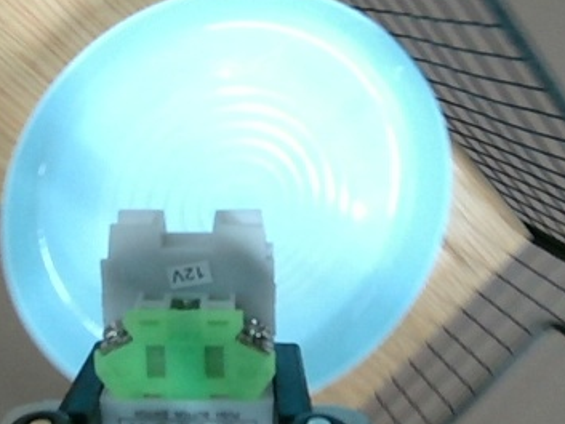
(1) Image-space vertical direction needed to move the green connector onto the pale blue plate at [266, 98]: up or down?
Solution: up
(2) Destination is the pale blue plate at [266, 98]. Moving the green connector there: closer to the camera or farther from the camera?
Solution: farther
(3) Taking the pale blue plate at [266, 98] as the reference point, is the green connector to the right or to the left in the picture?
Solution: left
